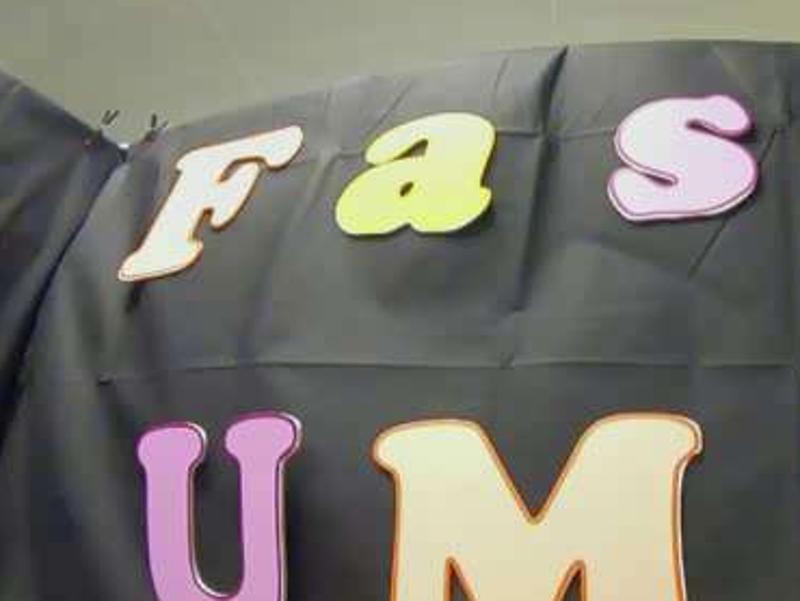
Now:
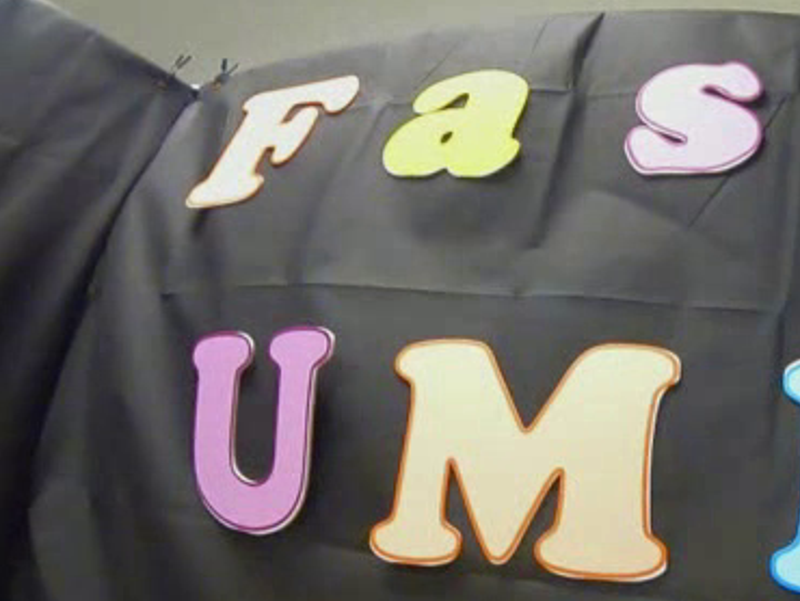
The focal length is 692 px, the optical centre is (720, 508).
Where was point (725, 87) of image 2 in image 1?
[711, 121]
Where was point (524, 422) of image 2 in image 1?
[531, 510]
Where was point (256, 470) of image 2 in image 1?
[224, 581]
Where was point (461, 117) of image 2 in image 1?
[421, 166]
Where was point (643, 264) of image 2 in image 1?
[643, 322]
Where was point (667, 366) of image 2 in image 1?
[685, 435]
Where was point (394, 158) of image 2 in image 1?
[349, 216]
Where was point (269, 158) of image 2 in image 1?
[207, 222]
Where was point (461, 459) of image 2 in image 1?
[463, 557]
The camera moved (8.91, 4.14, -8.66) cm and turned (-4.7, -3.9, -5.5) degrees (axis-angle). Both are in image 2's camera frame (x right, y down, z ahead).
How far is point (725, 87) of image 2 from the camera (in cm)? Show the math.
In image 1: (711, 121)
Lens distortion: too large to triangulate
Estimated depth ≈ 83.3 cm
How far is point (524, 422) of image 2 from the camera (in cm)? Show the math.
In image 1: (531, 510)
Lens distortion: too large to triangulate
Estimated depth ≈ 80.2 cm
